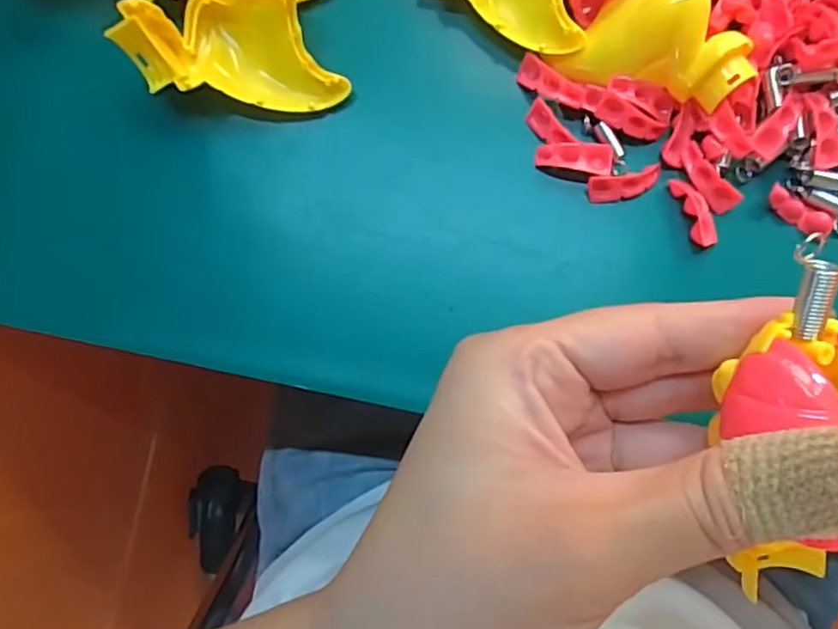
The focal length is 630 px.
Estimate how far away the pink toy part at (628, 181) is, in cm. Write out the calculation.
Opposite edges: (586, 192), (658, 178)
Actual size ≈ 2.9 cm
Size in pixels = √((658 − 586)² + (192 − 178)²) = 73 px
Distance = focal length × actual size ÷ size in pixels = 630 × 2.9 ÷ 73 = 25.0 cm
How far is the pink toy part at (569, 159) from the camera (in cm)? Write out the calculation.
Opposite edges: (534, 154), (614, 161)
Actual size ≈ 3.1 cm
Size in pixels = √((614 − 534)² + (161 − 154)²) = 80 px
Distance = focal length × actual size ÷ size in pixels = 630 × 3.1 ÷ 80 = 24.4 cm
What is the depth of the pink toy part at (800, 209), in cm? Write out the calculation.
Opposite edges: (769, 194), (832, 232)
Actual size ≈ 2.9 cm
Size in pixels = √((832 − 769)² + (232 − 194)²) = 74 px
Distance = focal length × actual size ÷ size in pixels = 630 × 2.9 ÷ 74 = 24.7 cm
